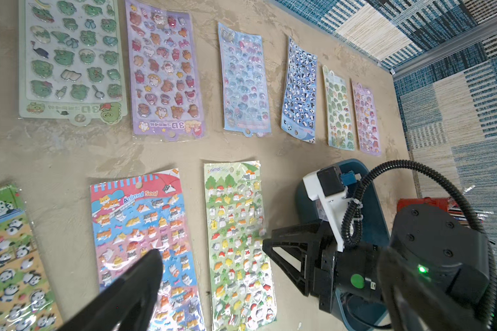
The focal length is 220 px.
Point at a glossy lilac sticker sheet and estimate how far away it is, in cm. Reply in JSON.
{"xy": [246, 100], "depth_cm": 39.5}
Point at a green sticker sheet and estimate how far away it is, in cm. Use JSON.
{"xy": [72, 82], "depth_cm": 25.9}
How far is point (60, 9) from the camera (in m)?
0.27
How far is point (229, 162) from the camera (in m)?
0.35
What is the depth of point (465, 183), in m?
0.64
